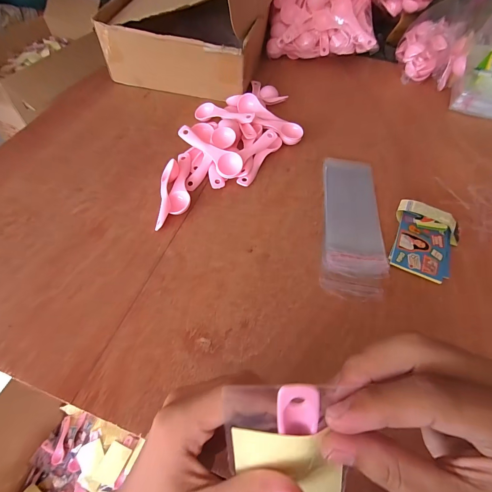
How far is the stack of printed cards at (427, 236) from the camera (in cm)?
34.7
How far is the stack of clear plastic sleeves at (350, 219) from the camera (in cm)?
37.8
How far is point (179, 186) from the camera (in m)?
0.384
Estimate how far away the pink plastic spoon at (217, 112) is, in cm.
46.2
